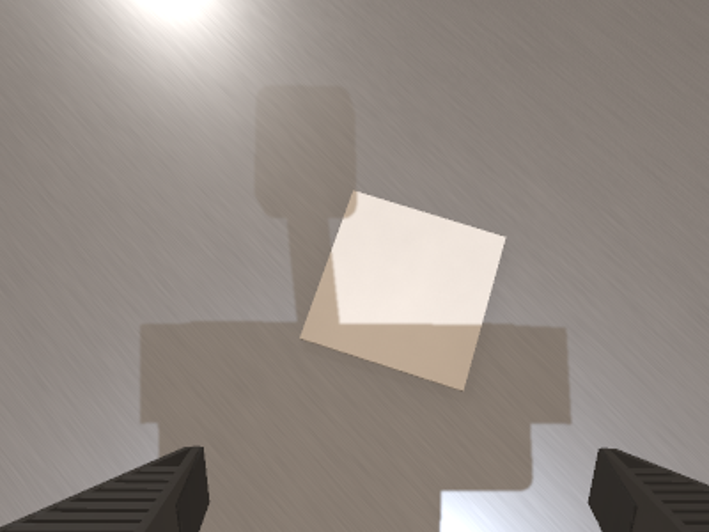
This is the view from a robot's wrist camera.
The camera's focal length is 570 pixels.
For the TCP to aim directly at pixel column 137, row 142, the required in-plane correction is 13 centimetres to the left and 5 centimetres up.
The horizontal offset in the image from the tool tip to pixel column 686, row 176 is 17 centimetres to the right.
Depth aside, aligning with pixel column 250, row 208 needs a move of 7 centimetres to the left and 2 centimetres up.
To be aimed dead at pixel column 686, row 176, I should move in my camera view up.
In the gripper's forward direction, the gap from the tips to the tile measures 16 centimetres.
